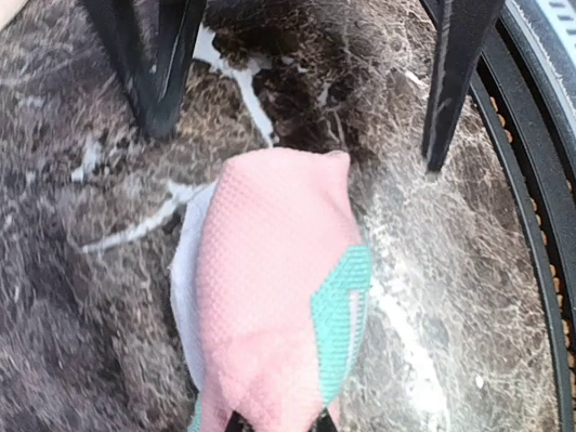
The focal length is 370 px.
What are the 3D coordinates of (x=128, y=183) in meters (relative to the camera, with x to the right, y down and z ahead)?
(-0.062, -0.013, 0.135)

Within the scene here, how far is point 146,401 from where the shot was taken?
0.120 meters

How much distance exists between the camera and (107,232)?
131 mm

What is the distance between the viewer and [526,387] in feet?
0.427

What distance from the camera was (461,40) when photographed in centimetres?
7.2

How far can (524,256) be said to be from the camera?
0.141 metres

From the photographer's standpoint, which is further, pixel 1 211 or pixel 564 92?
pixel 564 92

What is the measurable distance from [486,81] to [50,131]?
0.204 meters

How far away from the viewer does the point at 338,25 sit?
15.4 cm

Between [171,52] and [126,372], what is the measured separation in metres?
0.123

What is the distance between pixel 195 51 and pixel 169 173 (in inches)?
2.22

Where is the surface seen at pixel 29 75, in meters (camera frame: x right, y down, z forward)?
(-0.124, -0.069, 0.141)

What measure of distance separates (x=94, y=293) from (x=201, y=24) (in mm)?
124

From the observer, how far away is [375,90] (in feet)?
0.489

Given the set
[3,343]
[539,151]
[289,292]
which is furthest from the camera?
[539,151]

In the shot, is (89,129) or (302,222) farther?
(89,129)

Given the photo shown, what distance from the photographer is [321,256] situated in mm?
84

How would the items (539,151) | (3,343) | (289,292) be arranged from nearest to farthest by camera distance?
(289,292)
(3,343)
(539,151)

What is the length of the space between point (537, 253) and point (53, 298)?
206 mm

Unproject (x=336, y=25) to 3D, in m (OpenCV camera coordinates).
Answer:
(0.023, -0.087, 0.154)

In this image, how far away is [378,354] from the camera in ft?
0.425

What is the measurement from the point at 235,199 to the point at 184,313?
0.143ft

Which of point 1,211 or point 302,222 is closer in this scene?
point 302,222
